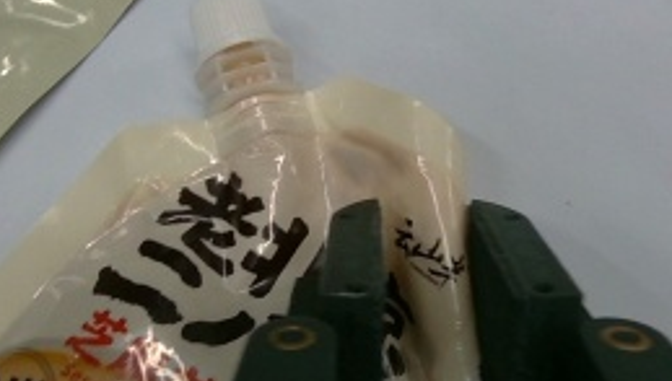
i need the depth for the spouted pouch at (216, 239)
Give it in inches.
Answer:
around 3.6 inches
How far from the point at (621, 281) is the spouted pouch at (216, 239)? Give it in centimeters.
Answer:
around 8.3 centimeters
